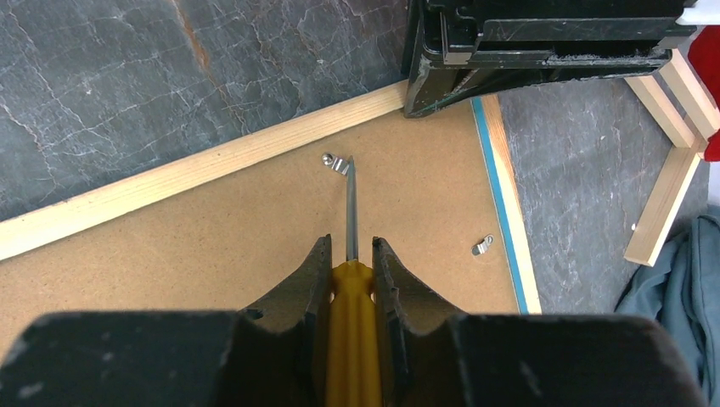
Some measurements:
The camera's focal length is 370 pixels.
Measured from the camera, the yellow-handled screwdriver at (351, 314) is 0.106 m away.
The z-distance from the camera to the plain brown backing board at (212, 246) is 0.195 m.
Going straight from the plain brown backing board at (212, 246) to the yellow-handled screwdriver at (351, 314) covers 0.117 m.
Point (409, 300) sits 0.083 m from the camera.
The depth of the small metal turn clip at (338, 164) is 0.219 m.
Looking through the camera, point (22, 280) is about 0.162 m away.
